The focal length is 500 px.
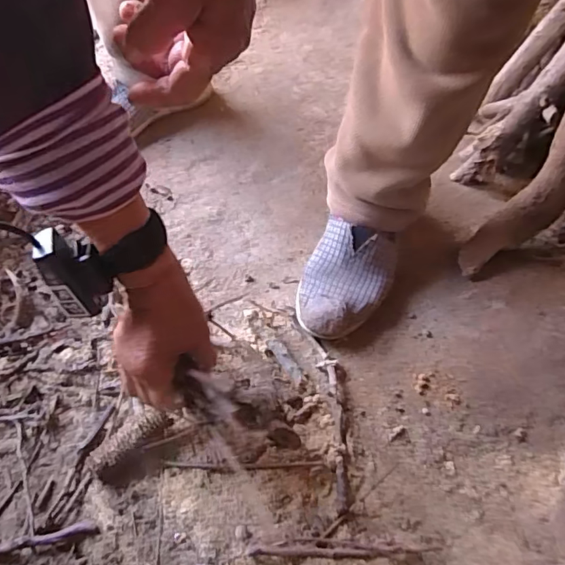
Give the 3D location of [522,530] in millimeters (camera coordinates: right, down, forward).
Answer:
(194, 201, 411)

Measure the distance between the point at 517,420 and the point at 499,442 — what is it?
1.23 inches

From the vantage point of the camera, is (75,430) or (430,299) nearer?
(75,430)

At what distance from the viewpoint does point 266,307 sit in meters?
0.555

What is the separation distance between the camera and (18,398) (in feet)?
1.609

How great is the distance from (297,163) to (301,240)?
13.9cm

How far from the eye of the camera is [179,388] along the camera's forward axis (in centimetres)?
39.1

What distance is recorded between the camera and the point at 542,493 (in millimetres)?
425

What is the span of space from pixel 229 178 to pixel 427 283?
0.957 ft

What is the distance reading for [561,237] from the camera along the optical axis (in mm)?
533

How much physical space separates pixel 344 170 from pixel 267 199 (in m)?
0.166

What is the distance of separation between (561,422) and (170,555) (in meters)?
0.365

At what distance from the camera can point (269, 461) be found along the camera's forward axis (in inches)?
17.50

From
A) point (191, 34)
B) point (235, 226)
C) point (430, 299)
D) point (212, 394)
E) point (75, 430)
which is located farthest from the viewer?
point (235, 226)

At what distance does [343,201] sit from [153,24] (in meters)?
0.300

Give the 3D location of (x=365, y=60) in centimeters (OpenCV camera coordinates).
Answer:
(7.3, -19.9, 45.8)

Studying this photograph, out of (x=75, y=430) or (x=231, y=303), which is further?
(x=231, y=303)

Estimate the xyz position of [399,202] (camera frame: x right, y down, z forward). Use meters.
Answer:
(0.122, -0.083, 0.533)

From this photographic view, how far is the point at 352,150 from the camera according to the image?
48.9cm

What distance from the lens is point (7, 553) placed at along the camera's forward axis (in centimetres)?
41.5

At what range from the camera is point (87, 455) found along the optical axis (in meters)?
0.453

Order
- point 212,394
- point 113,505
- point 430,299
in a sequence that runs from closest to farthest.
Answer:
point 212,394 < point 113,505 < point 430,299

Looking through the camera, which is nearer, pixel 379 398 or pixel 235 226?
pixel 379 398
